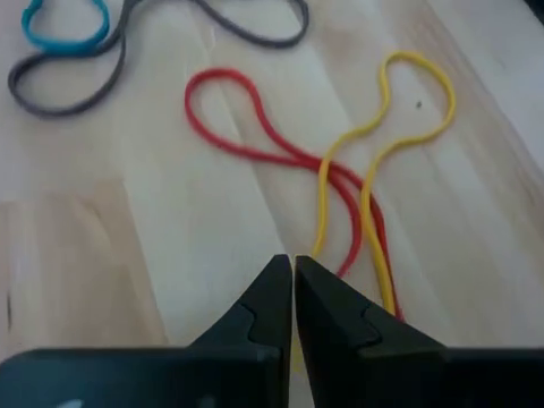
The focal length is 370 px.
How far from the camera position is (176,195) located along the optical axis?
12.2 centimetres

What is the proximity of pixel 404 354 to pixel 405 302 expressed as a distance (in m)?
0.09

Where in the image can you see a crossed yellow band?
(406, 102)

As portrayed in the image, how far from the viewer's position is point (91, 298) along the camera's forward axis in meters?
0.10

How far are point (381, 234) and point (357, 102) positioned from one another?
5.8cm

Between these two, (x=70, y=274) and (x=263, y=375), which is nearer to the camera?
(x=263, y=375)

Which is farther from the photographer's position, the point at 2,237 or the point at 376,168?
the point at 376,168

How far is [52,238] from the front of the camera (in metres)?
0.11

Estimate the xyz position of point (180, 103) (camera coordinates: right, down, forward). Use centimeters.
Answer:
(-3.4, -3.7, 13.5)

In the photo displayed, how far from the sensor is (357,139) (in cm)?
14.7

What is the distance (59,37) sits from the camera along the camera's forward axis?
0.13m

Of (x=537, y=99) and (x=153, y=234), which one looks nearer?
(x=153, y=234)

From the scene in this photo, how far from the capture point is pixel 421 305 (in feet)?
0.42

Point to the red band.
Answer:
[355, 245]

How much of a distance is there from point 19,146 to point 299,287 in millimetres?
100

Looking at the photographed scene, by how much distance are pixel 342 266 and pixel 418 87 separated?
9.4 centimetres

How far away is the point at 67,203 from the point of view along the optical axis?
0.369ft

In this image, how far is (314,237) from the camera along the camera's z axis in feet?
0.42

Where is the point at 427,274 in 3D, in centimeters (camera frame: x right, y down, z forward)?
(5.5, 2.5, 13.2)
